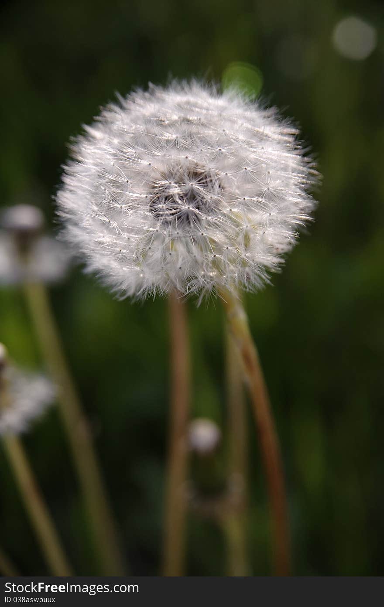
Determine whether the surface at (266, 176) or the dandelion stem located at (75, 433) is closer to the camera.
the surface at (266, 176)
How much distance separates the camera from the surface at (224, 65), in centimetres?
roughly 24.3 cm
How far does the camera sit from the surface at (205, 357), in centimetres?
roughly 22.2 cm
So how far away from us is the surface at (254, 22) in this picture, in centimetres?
roughly 26.2 cm
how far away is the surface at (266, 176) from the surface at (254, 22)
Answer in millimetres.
roughly 139 mm
